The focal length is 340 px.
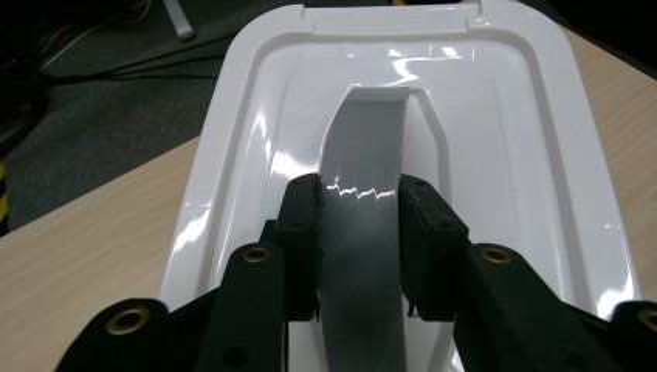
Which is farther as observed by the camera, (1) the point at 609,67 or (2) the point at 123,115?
(2) the point at 123,115

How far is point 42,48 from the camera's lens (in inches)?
62.16

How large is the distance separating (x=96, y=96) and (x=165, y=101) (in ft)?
1.037

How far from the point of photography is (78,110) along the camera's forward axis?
1.358 metres

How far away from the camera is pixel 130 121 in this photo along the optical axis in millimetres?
1301

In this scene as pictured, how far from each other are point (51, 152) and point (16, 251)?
3.830 ft

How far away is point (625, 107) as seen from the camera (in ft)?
1.246

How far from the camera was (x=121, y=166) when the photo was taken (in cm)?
119.6

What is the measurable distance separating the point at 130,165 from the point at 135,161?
1.9 centimetres

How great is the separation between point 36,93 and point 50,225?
4.555 feet

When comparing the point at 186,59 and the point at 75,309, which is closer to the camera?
the point at 75,309

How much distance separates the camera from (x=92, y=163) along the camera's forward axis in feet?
3.993

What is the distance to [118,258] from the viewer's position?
0.342 meters

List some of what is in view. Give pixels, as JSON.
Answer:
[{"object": "glossy white lid", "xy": [496, 155]}]

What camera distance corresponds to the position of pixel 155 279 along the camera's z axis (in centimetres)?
32.7

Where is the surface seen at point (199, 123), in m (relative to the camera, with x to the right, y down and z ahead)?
(-0.487, -0.237, 1.264)

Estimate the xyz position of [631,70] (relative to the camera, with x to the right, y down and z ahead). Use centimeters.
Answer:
(36.7, -14.0, 40.5)
